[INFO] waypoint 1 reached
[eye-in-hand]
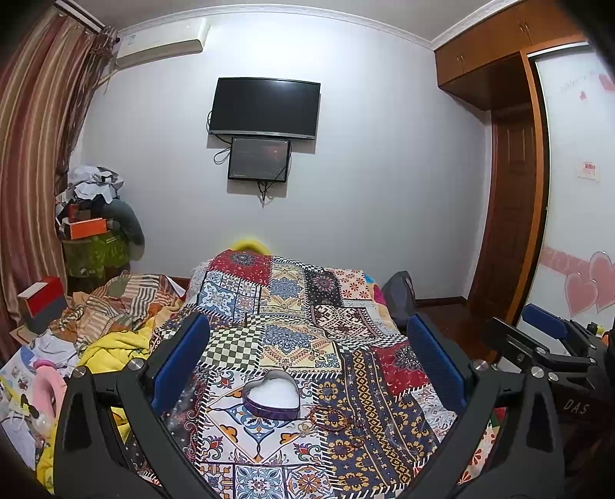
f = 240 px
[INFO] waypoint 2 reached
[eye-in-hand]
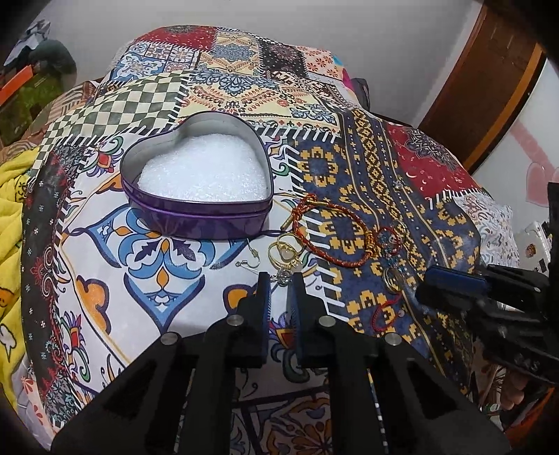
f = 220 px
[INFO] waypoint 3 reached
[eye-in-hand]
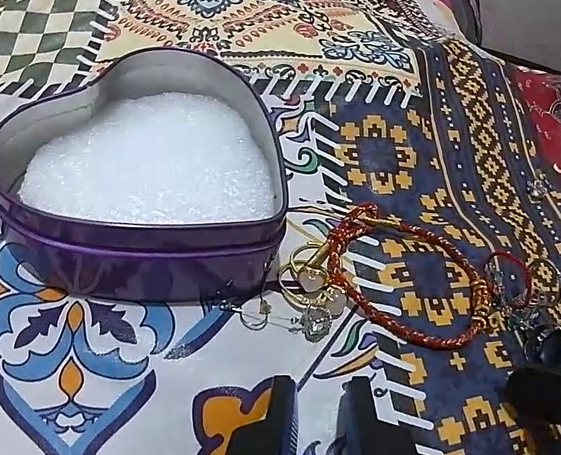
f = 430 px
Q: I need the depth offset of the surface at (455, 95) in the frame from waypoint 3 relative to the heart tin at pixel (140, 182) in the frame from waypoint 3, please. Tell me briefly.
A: The surface at (455, 95) in the frame from waypoint 3 is 0.3 ft farther back.
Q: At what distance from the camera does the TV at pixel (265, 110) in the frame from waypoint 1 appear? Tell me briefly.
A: Maybe 4.5 ft.
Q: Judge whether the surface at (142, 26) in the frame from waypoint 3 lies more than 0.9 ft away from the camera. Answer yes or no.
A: no
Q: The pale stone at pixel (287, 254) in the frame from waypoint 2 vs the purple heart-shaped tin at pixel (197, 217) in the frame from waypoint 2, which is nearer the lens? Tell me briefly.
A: The closer one is the purple heart-shaped tin.
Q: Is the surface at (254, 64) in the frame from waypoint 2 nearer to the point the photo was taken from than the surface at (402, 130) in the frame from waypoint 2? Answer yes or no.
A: no
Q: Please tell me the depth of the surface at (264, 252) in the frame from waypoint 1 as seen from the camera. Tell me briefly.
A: 5.6 ft from the camera.
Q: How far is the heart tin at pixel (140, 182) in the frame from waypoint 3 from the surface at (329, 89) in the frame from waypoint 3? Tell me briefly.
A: My estimate is 0.4 ft.
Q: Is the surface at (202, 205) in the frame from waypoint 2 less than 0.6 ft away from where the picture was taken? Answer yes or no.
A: yes
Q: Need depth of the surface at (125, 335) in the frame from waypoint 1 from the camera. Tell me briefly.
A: Approximately 1.5 ft.
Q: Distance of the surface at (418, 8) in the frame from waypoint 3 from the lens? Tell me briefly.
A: Roughly 1.8 ft.
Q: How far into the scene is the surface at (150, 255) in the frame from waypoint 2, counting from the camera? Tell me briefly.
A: 0.4 ft or so.
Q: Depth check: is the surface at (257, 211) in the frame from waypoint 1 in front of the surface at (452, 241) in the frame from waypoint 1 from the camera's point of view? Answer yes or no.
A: yes
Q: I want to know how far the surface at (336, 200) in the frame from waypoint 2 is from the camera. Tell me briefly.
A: Roughly 0.6 ft.
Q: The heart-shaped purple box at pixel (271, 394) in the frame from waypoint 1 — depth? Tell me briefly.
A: About 1.1 ft.
